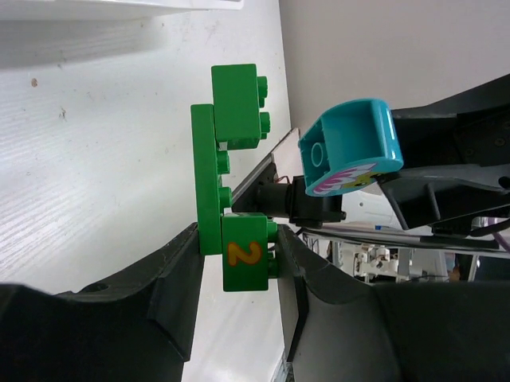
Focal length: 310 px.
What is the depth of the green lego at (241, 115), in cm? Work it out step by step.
Real size ≈ 3.6 cm
Edges: (238, 64), (244, 148)
Size in pixels = sqrt((244 - 238)^2 + (148 - 64)^2) = 84 px
Distance from the camera = focal length * real size / size in pixels = 310 * 3.6 / 84 = 13.3 cm
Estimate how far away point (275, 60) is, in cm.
63.4
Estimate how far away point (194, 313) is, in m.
0.116
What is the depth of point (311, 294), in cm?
6.8
